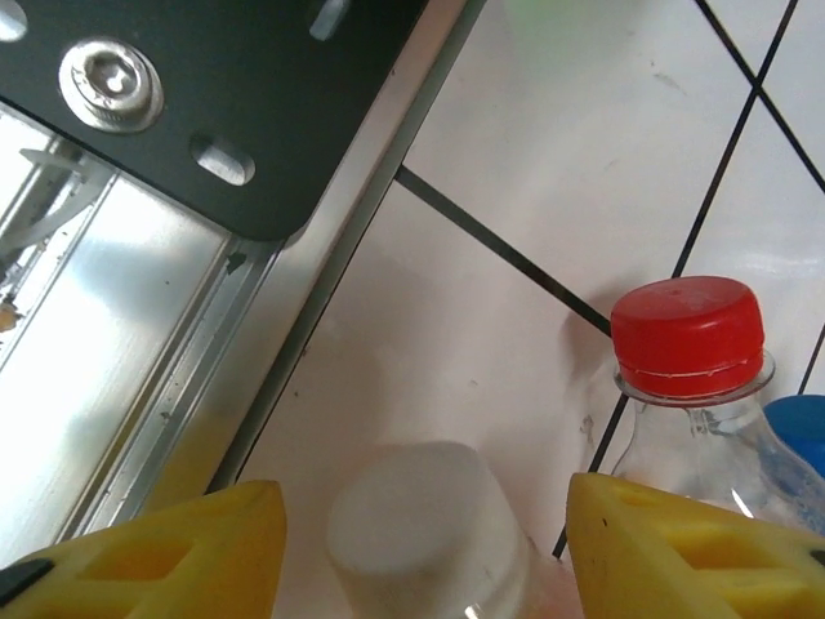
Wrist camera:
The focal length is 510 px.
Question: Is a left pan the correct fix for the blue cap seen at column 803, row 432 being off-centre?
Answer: no

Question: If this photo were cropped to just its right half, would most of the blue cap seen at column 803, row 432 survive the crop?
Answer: yes

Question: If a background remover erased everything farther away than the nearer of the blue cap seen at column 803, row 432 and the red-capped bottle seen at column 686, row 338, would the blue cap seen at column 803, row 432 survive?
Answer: no

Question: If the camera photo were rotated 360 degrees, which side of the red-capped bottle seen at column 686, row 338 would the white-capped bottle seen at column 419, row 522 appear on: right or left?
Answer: left

